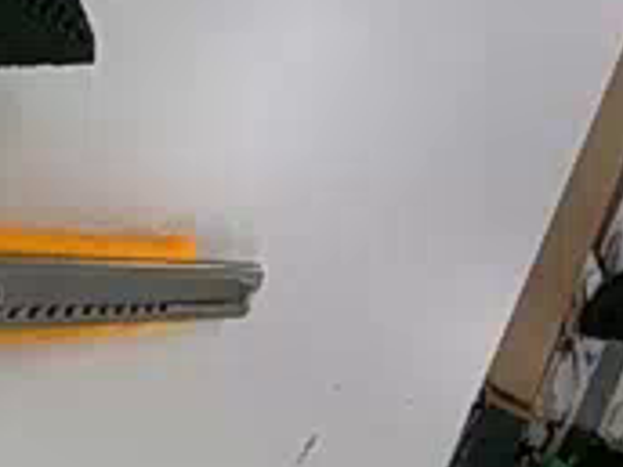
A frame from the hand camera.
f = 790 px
Operator: Is the camera closer to point [114, 273] than to point [599, 247]?
Options: Yes | No
Robot: Yes
Operator: Looking at this photo, would you say point [262, 171] is nearer to the camera than the utility knife at [30, 291]?
Options: Yes | No
Robot: No
Operator: Of point [396, 45] and point [610, 110], which has the smaller depth?
Options: point [396, 45] | point [610, 110]
Robot: point [396, 45]
Operator: Point [12, 258] closer than point [204, 200]?
Options: Yes | No
Robot: Yes
Operator: Estimate, in the real 3D scene, the distance from point [204, 200] to the utility knife at [30, 291].
Options: 6.4 inches | 2.9 inches
Robot: 2.9 inches
Operator: What's the spatial distance between point [610, 110] and point [396, 45]?
Options: 78.8 inches | 143.0 inches
Robot: 78.8 inches
